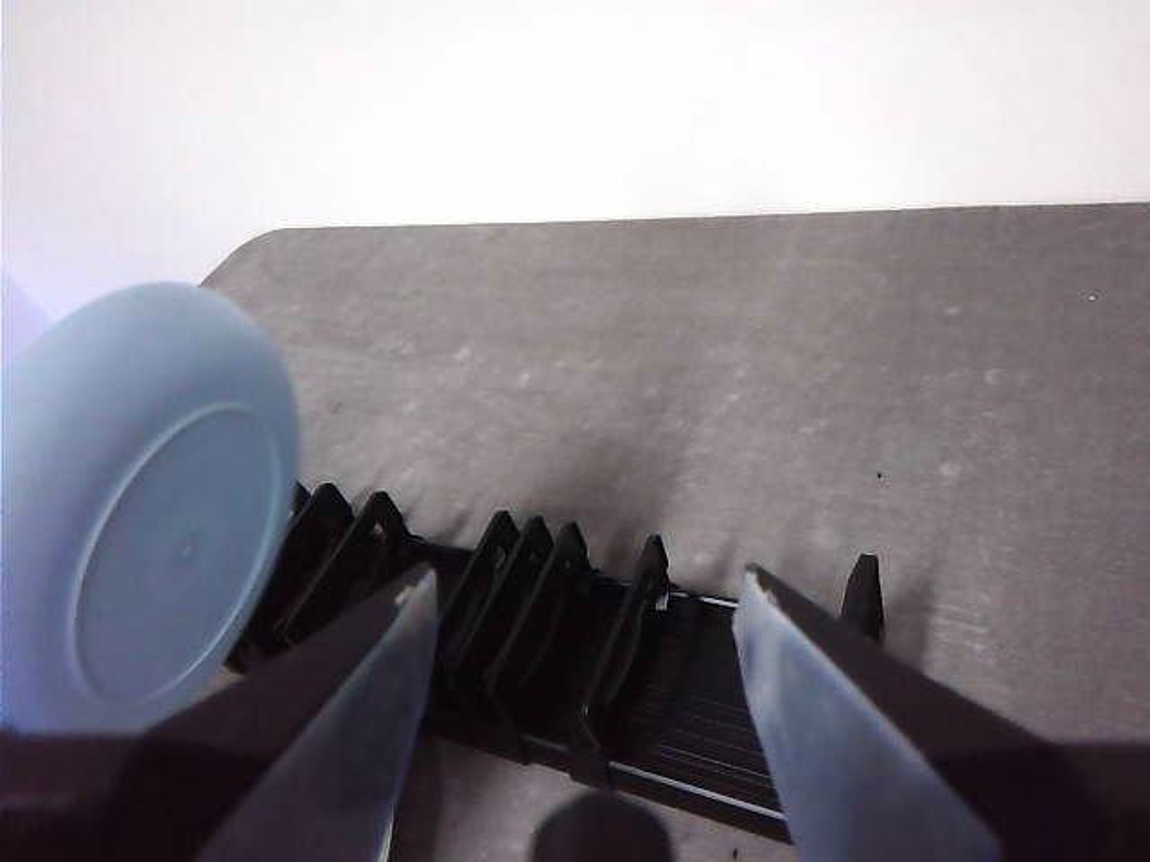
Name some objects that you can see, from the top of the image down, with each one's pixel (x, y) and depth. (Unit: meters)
light blue bowl: [150, 439]; 0.326 m
black dish rack: [548, 658]; 0.457 m

